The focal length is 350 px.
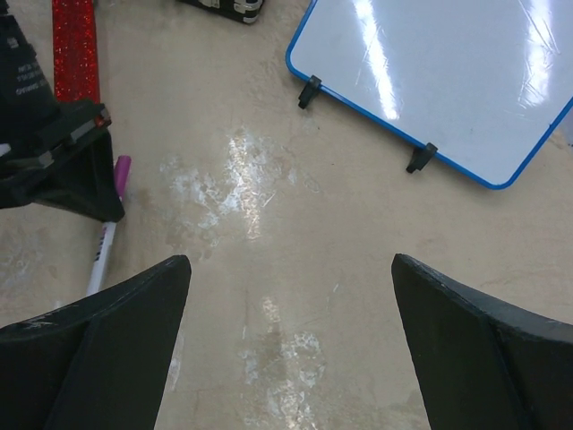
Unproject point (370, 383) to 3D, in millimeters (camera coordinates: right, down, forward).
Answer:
(72, 154, 330)

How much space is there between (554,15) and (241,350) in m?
0.452

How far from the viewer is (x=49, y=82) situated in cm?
38.0

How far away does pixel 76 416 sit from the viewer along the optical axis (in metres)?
0.074

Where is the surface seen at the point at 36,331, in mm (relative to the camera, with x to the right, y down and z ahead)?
(-52, 22, 70)

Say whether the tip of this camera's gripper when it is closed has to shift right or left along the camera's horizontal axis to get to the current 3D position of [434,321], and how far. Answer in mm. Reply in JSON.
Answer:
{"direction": "right", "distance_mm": 45}

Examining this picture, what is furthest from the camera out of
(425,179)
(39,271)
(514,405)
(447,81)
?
(425,179)

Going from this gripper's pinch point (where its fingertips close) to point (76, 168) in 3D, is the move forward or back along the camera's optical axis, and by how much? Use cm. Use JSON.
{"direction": "forward", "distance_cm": 10.3}

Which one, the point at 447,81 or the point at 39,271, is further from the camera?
the point at 447,81

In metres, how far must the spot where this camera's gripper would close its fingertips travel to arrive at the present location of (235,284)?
0.203

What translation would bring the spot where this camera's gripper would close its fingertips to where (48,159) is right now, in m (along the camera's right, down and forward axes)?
(-0.131, -0.051, 0.039)

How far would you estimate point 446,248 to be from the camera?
39.1 cm

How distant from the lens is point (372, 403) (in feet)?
1.065

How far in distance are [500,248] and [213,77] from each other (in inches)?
15.40

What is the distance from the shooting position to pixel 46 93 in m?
0.208

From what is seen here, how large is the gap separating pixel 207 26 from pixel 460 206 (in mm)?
382

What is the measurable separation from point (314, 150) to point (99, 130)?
22.6cm

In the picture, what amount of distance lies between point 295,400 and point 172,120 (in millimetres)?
314

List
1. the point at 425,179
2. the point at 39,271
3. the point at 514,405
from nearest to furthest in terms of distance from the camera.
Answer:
the point at 514,405, the point at 39,271, the point at 425,179

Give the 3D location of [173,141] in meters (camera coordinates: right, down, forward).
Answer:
(-0.130, -0.085, 0.380)

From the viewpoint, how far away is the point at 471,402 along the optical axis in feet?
0.280

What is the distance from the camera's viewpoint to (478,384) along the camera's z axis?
0.082 meters

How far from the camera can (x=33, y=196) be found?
19.8cm

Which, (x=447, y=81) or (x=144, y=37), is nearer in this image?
(x=447, y=81)

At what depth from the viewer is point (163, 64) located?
16.16 inches

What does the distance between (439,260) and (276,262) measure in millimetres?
180

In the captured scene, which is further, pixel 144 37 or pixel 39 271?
pixel 144 37
